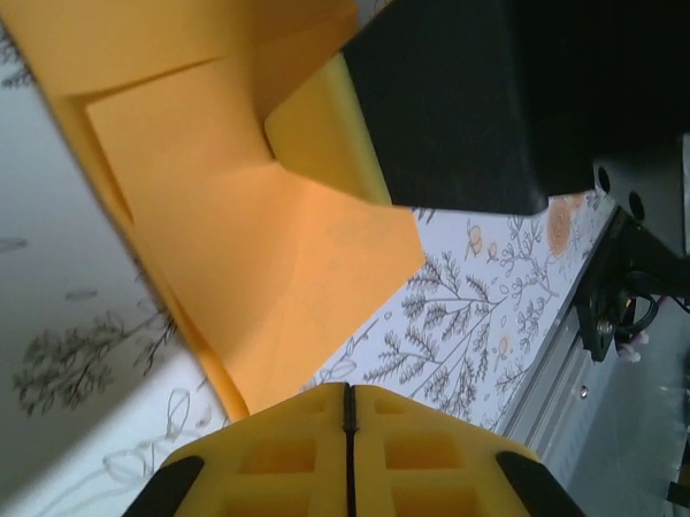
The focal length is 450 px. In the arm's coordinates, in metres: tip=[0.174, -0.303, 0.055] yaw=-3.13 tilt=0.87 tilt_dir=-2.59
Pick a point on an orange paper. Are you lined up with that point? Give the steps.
Orange paper: at (161, 66)
Going straight down, the gripper lands at: (241, 363)
Gap right in the image ≈ -0.021 m
Gap up in the image ≈ 0.075 m
Image right, in the arm's axes = (cos(yaw), sin(yaw)) = (cos(-3.13), sin(-3.13)) = (-1.000, -0.012)
Image up, in the arm's axes = (-sin(yaw), cos(yaw)) = (0.012, -1.000)
Move = gap right · image right + gap up · image up = -0.021 · (-1.000, -0.012) + 0.075 · (0.012, -1.000) = (0.022, -0.075) m
Goal = tip + move = (0.174, -0.303) + (0.022, -0.075) = (0.196, -0.378) m
Length of the move = √(0.022² + (-0.075)²) = 0.078 m
Lined up (within 0.02 m)? 0.078 ≥ 0.02, so no
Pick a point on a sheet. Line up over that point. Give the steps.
Sheet: at (87, 390)
Going straight down, the gripper lands at: (241, 363)
Gap right in the image ≈ -0.038 m
Gap up in the image ≈ 0.003 m
Image right, in the arm's axes = (cos(yaw), sin(yaw)) = (cos(-3.13), sin(-3.13)) = (-1.000, -0.012)
Image up, in the arm's axes = (-sin(yaw), cos(yaw)) = (0.012, -1.000)
Move = gap right · image right + gap up · image up = -0.038 · (-1.000, -0.012) + 0.003 · (0.012, -1.000) = (0.038, -0.003) m
Goal = tip + move = (0.174, -0.303) + (0.038, -0.003) = (0.212, -0.306) m
Length of the move = √(0.038² + (-0.003)²) = 0.038 m
Lined up before the move (within 0.02 m)? 0.038 ≥ 0.02, so no
